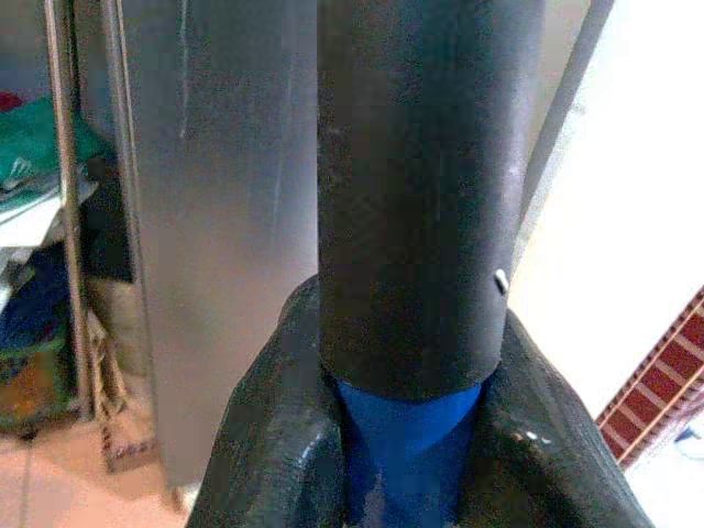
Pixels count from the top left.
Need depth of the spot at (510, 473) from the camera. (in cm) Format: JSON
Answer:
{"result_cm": 5.8}
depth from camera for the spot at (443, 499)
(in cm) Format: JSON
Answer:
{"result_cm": 6.7}
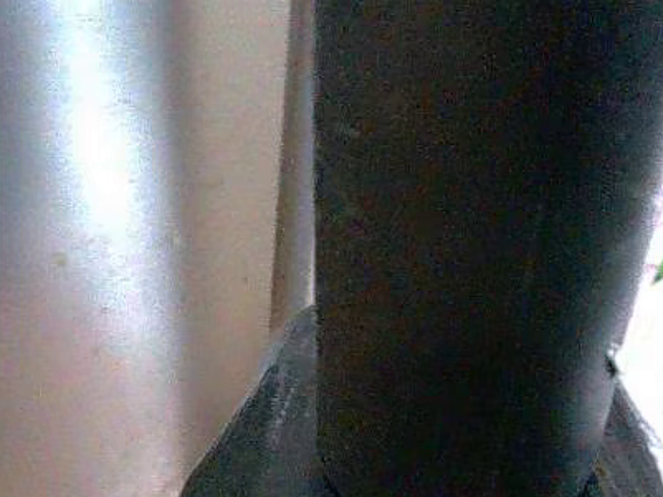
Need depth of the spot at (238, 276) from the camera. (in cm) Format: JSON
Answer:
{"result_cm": 74.7}
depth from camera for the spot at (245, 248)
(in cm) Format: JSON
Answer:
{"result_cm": 73.4}
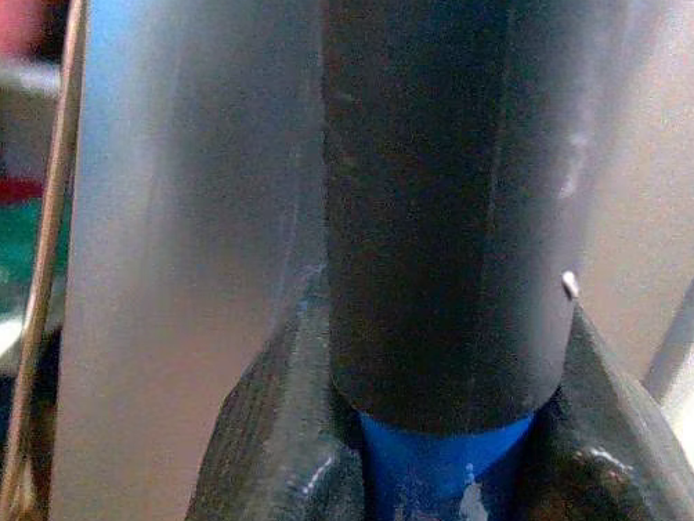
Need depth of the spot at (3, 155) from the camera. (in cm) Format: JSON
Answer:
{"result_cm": 95.8}
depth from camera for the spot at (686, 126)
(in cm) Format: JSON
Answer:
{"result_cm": 46.7}
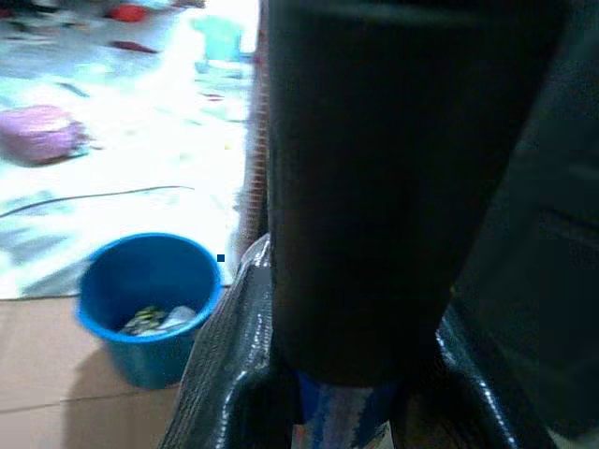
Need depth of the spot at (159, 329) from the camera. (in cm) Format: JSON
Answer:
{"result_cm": 89.8}
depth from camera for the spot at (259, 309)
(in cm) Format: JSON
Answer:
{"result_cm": 6.4}
